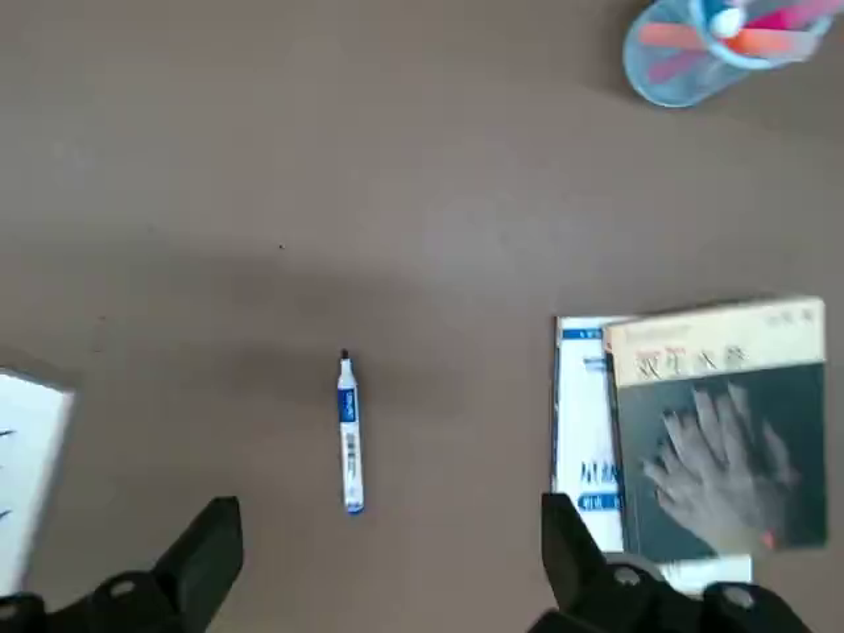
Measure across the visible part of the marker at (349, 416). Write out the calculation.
Real span ≈ 13.7 cm
Edge pixels: (345, 350), (355, 513)
Span in pixels = √((355 - 345)² + (513 - 350)²) = 163 px
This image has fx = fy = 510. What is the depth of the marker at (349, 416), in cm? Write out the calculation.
Distance from the camera = focal length · real span / span in pixels = 510 · 13.7 / 163 = 42.9 cm
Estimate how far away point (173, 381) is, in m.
0.419
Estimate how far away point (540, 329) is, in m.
0.420
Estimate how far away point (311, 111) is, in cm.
39.9
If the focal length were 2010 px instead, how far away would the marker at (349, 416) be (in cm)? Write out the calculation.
Distance from the camera = focal length · real span / span in pixels = 2010 · 13.7 / 163 = 168.9 cm
